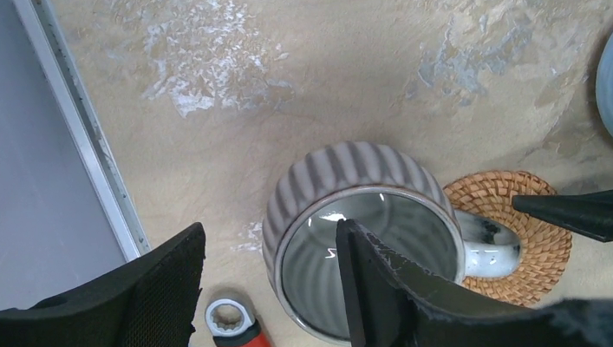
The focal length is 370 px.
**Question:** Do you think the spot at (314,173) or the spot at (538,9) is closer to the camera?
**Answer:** The spot at (314,173)

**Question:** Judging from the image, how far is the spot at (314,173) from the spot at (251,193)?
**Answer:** ~8.1 centimeters

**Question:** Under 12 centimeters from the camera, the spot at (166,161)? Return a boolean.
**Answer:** False

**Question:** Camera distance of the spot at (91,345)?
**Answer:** ~6.4 centimeters

